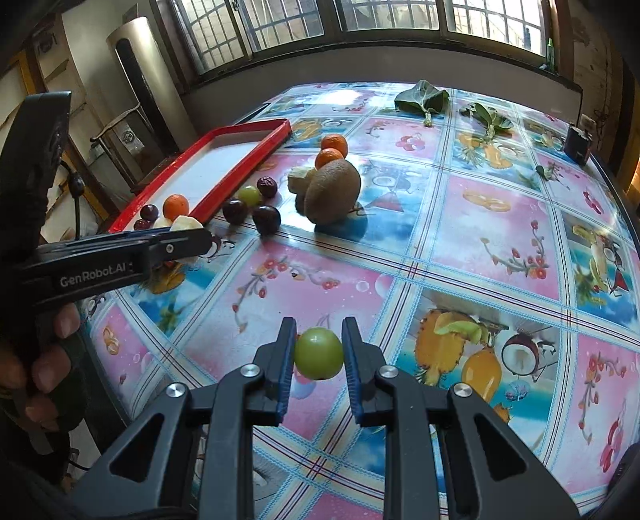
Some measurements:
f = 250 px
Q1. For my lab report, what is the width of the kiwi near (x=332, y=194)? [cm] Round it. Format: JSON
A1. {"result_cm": 4}

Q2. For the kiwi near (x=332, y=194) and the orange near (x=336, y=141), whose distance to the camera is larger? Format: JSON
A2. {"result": "orange"}

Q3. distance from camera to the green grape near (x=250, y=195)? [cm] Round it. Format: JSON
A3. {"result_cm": 25}

